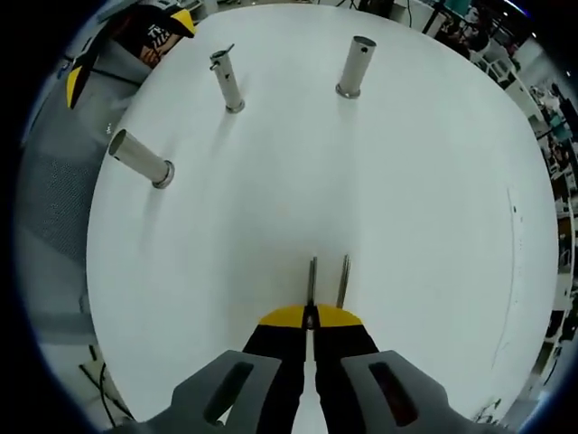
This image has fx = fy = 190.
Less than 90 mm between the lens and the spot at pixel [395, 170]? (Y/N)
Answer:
N
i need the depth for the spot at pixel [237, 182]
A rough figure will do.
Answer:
137 mm
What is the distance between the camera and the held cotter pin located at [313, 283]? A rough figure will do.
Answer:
127 mm
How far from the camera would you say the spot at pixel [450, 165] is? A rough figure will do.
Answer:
150 mm
